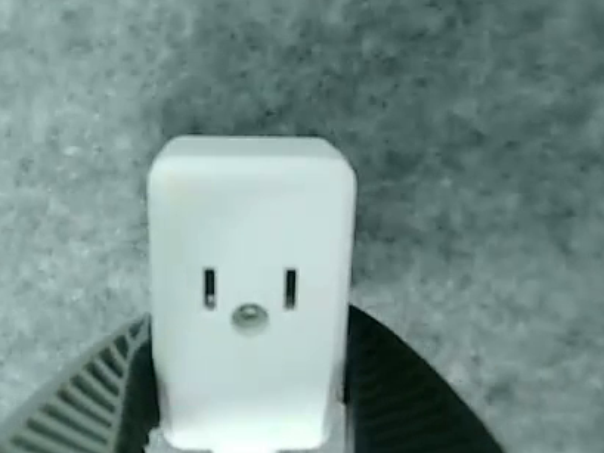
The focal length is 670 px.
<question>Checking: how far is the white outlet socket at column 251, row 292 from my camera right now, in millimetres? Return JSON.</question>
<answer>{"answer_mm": 105}</answer>
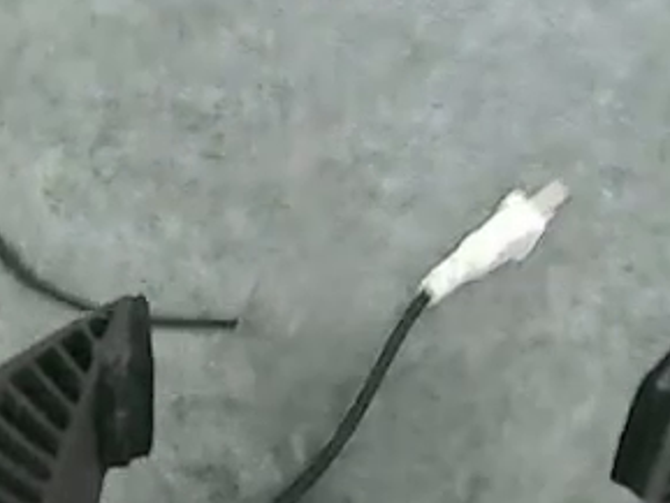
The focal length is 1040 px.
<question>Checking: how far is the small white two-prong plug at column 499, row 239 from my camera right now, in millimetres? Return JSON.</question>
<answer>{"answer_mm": 301}</answer>
